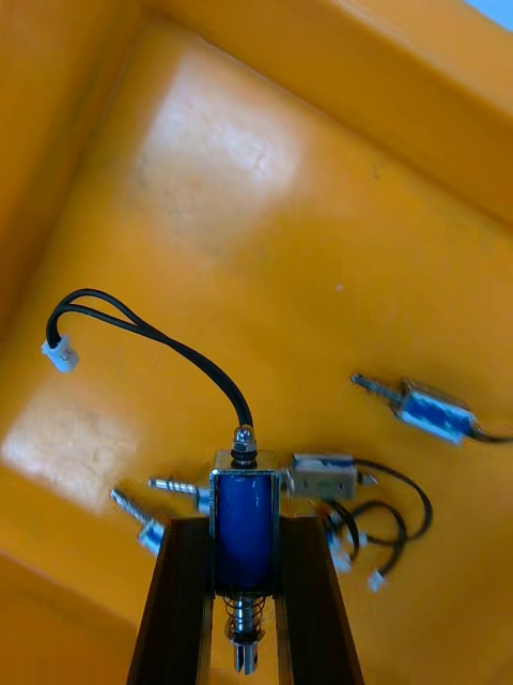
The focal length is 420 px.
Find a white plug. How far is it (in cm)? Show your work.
Location: (63, 355)
Endpoints: (51, 359), (72, 349)
Size in the image = sqrt((72 - 51)**2 + (359 - 349)**2) = 23 px
Real size ~ 1.1 cm
Distance from the camera = focal length * real size / size in the image = 420 * 1.1 / 23 = 20.1 cm
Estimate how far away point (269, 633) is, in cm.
22.1
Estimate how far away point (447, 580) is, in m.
0.21
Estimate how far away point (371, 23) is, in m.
0.10
